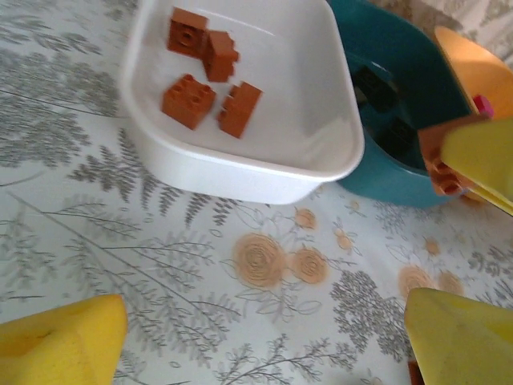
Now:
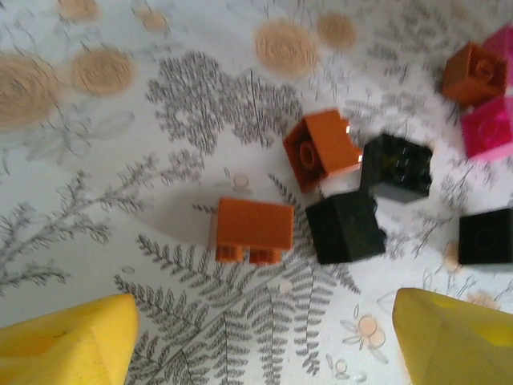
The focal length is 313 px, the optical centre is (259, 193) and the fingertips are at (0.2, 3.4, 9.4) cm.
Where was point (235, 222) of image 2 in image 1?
out of view
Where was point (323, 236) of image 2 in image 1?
out of view
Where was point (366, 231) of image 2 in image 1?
out of view
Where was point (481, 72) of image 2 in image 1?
out of view
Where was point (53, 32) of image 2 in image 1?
[289, 230]
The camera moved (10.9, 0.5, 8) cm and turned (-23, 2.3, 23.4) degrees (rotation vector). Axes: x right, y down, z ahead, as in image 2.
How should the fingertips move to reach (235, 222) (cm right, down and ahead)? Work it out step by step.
Same point in image 1: out of view, so can't triangulate
Estimated depth ≈ 12.5 cm
Right of the camera = (x - centre x) * depth / focal length = (235 - 259) * 12.5 / 313 = -1.0 cm
Down from the camera = (y - centre y) * depth / focal length = (222 - 193) * 12.5 / 313 = 1.2 cm
Offset = (right, down, depth) - fingertips = (-1.0, 1.2, 12.5) - (0.2, 3.4, 9.4) = (-1.2, -2.2, 3.1) cm
Would the fingertips close on that exact spot? no
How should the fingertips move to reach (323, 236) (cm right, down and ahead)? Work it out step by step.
Same point in image 1: out of view, so can't triangulate
Estimated depth ≈ 15.3 cm
Right of the camera = (x - centre x) * depth / focal length = (323 - 259) * 15.3 / 313 = 3.1 cm
Down from the camera = (y - centre y) * depth / focal length = (236 - 193) * 15.3 / 313 = 2.1 cm
Offset = (right, down, depth) - fingertips = (3.1, 2.1, 15.3) - (0.2, 3.4, 9.4) = (2.9, -1.3, 5.9) cm
Would the fingertips close on that exact spot? no
